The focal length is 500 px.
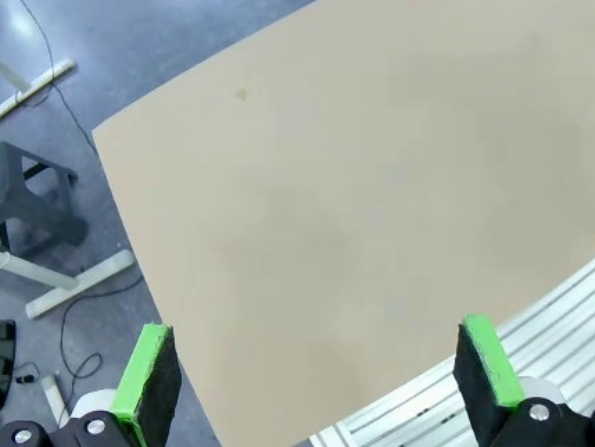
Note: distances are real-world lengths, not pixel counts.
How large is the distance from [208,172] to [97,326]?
1.200 metres

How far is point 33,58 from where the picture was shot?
2.140 meters

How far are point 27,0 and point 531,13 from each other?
8.582ft

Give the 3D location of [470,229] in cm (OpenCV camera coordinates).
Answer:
(23.4, 1.0, 65.4)

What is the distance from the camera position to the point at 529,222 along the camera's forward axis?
640 millimetres

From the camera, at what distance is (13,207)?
4.785ft

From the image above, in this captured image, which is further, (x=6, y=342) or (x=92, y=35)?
(x=92, y=35)

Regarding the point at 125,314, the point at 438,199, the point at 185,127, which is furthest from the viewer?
the point at 125,314

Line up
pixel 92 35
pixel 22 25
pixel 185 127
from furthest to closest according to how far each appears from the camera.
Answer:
pixel 22 25
pixel 92 35
pixel 185 127

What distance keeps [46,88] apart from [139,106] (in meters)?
1.585

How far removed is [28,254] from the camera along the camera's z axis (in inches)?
71.14

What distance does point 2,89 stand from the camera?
83.97 inches

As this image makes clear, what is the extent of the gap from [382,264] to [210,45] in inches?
61.60

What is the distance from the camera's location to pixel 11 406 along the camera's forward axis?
1652 millimetres

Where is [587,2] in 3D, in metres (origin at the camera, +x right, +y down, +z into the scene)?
(0.509, -0.385, 0.721)

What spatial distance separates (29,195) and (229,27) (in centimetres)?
103.4

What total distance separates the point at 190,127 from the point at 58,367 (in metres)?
1.334

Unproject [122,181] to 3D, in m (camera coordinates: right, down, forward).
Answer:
(-0.282, -0.066, 0.777)

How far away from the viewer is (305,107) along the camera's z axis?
0.754 m

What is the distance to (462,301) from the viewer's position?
0.629 meters

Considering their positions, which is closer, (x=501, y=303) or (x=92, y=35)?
(x=501, y=303)

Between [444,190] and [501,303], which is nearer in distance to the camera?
[501,303]

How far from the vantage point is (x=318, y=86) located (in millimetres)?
761
